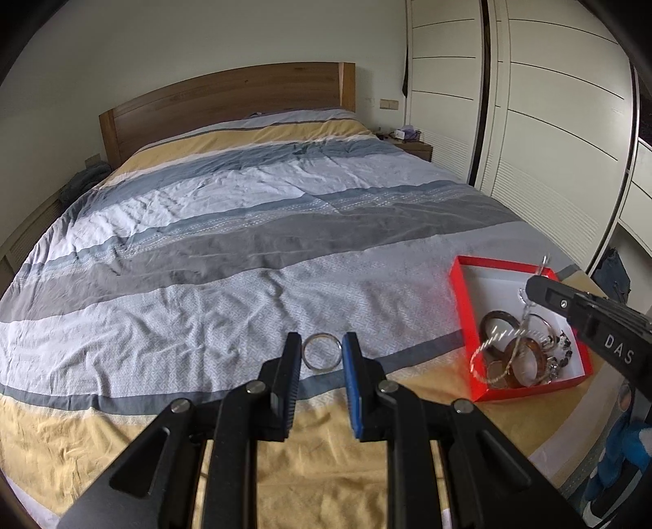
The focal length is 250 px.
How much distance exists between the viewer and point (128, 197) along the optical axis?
705 millimetres

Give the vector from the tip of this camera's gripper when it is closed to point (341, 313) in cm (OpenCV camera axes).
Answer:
(2.3, 1.3, 17.1)

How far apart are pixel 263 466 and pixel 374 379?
17.3cm

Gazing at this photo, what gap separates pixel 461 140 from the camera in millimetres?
1252

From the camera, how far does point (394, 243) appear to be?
0.400 m

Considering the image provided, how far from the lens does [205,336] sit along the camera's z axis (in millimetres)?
275

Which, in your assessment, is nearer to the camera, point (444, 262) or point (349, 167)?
point (444, 262)

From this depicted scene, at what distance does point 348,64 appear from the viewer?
1.278 m

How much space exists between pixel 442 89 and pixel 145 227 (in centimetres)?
183.1

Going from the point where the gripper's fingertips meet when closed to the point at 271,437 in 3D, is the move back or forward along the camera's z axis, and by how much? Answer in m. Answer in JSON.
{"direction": "back", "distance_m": 0.066}

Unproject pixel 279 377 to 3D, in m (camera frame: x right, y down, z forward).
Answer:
(-0.015, 0.037, 0.084)

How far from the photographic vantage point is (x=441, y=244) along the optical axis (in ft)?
1.310

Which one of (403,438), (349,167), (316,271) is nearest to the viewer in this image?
(403,438)

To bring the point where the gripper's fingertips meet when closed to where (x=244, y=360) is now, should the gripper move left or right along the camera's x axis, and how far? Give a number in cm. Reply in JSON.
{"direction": "left", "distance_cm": 8.6}

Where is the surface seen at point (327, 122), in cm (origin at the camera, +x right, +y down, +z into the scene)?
(2.6, -85.8, 123.1)

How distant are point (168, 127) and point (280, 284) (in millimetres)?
1629

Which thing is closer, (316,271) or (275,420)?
(275,420)

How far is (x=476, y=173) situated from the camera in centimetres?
126.5

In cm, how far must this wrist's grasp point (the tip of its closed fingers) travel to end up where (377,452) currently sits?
14.3

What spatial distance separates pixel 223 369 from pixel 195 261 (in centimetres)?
21.3

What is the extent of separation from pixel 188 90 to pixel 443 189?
1614 millimetres

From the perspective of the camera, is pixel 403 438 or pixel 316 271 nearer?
pixel 403 438

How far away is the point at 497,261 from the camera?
0.314m

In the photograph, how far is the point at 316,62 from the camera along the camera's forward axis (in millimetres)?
1238

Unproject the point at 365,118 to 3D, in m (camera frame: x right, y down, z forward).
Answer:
(0.334, -1.211, 1.655)

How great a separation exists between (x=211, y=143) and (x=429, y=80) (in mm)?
1537

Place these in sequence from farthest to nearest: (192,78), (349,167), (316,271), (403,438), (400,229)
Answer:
(192,78), (349,167), (400,229), (316,271), (403,438)
